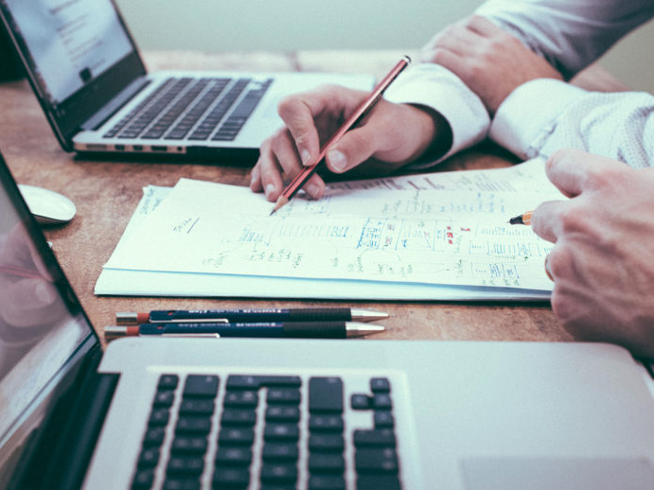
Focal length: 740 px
Roughly how far is the printed document located at x=340, y=237 from the laptop keyboard located at x=193, y=110 in the actual scene, in cm? Digits only.
Answer: 22.7
From the red pencil located at x=342, y=130, how far is the pen with silver tip located at x=246, y=329, in cm? Digits only.
Answer: 17.5
Give me the range from the camera to the laptop keyboard located at x=193, y=110. Measure in cm. Digits only.
Answer: 59.1
The pen with silver tip located at x=246, y=329 — depth, in cm? Digits only.
Answer: 34.2
How far from the camera would you say the spot at x=91, y=288 is, in cm? Digits only.
Answer: 39.0
